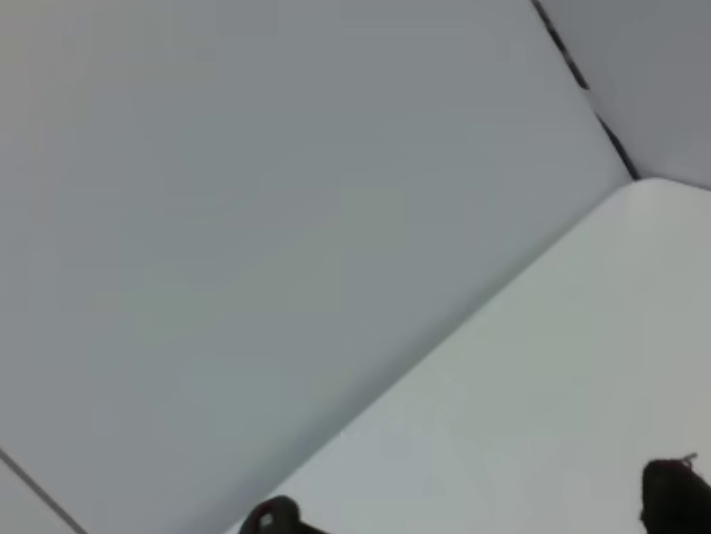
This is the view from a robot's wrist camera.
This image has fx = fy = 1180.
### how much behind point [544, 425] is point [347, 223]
10.0cm

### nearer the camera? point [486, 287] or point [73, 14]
point [73, 14]

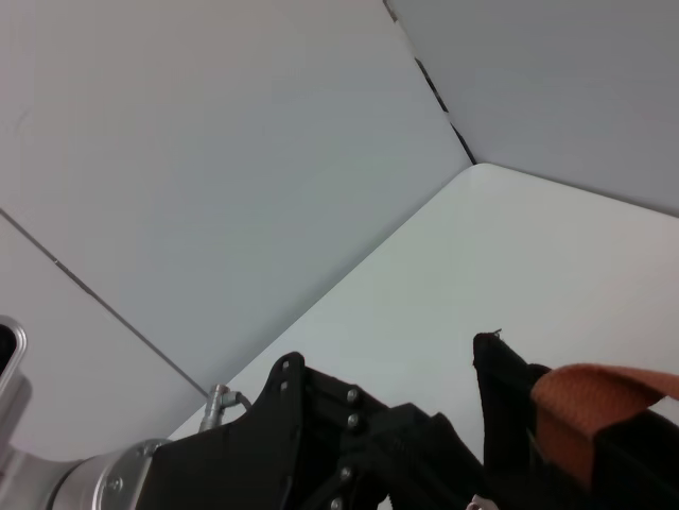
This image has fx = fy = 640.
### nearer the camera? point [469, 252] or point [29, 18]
point [29, 18]

